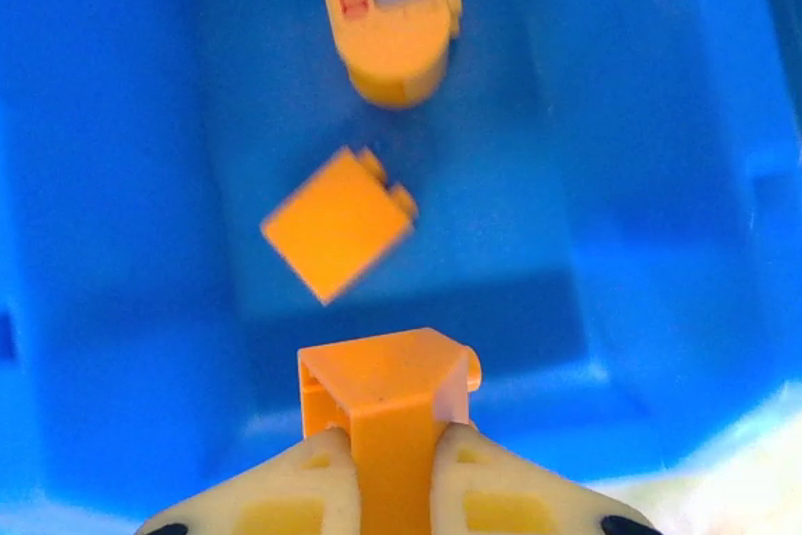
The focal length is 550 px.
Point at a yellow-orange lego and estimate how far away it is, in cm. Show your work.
Pixel: (340, 220)
Edge pixels: (290, 264), (384, 182)
Size in the image = √((384 - 290)² + (264 - 182)²) = 125 px
Physical size ≈ 4.0 cm
Depth = focal length × physical size / size in the image = 550 × 4.0 / 125 = 17.6 cm
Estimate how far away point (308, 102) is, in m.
0.209
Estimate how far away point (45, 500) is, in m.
0.101
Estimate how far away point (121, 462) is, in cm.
12.3
